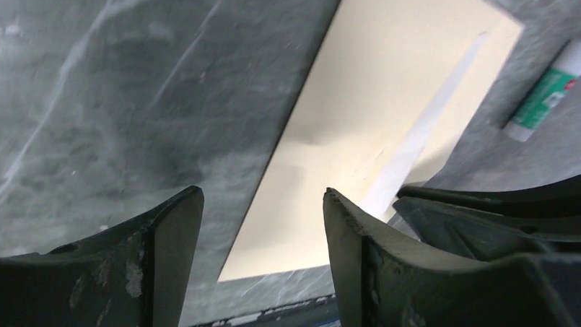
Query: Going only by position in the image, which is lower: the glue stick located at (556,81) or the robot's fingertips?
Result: the robot's fingertips
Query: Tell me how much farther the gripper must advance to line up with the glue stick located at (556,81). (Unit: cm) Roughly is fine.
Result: ~11 cm
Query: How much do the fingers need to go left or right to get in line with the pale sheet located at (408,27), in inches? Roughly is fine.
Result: right 3 in
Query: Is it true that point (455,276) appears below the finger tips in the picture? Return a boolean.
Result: true
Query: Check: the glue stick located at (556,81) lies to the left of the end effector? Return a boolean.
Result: false
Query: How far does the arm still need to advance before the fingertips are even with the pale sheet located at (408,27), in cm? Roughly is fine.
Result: ~7 cm
